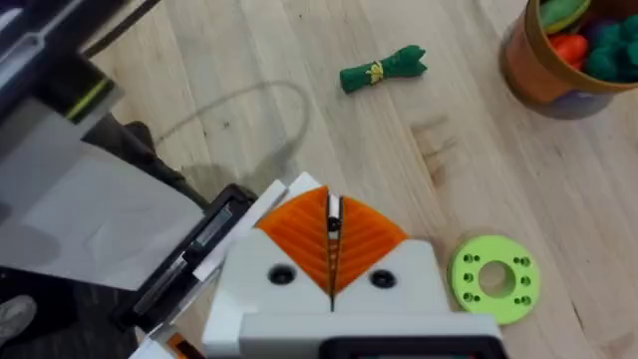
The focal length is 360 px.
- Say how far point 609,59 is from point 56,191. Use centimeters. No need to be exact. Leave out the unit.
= 44
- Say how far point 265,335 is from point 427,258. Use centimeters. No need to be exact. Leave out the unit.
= 6
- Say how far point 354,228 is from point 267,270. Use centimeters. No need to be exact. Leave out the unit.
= 4
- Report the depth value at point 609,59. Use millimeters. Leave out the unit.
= 344
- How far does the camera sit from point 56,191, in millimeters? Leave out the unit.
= 144
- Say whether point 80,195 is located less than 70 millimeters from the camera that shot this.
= no
